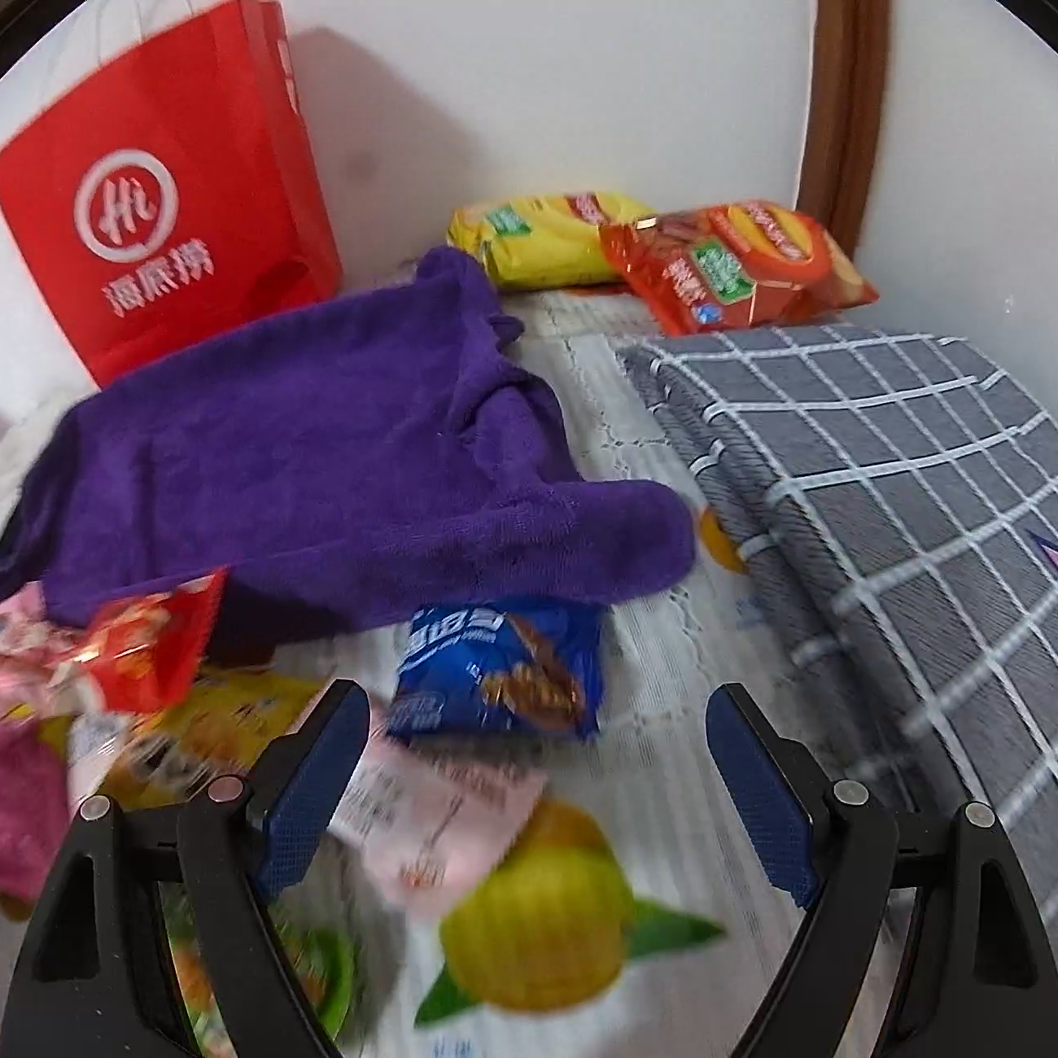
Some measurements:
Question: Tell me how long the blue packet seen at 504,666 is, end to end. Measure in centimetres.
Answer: 6.0 cm or so.

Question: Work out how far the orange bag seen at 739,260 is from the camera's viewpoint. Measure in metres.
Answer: 0.250 m.

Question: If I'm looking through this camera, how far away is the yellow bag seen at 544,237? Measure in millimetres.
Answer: 287 mm, roughly.

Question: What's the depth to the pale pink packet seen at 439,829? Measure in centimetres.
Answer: It's about 11.2 cm away.

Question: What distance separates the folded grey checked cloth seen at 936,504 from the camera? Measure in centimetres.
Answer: I'd say 15.6 cm.

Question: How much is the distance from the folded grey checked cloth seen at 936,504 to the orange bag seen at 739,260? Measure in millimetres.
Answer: Close to 189 mm.

